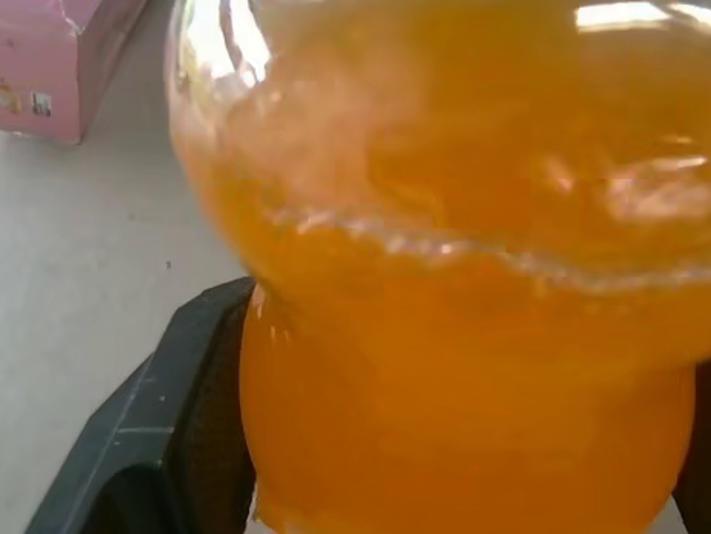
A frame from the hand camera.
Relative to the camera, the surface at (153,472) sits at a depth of 59mm.
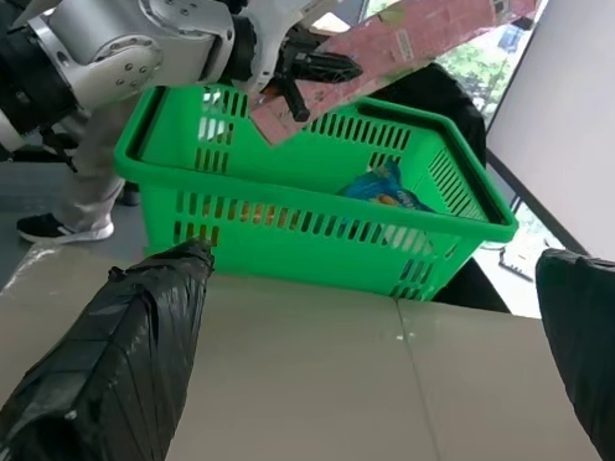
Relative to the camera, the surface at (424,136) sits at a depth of 707mm.
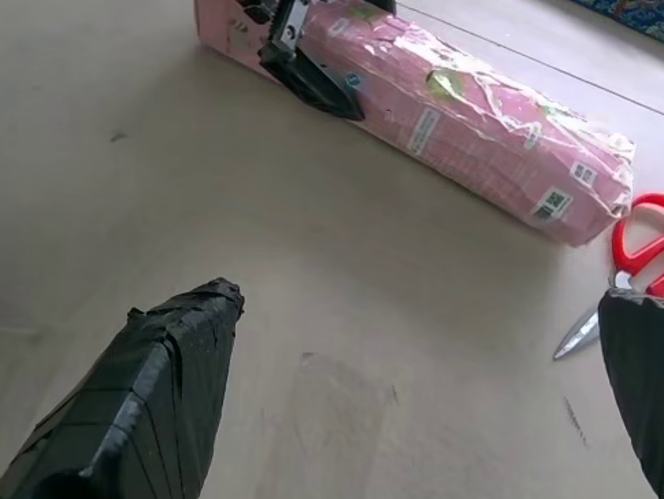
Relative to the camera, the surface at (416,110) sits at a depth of 303mm.
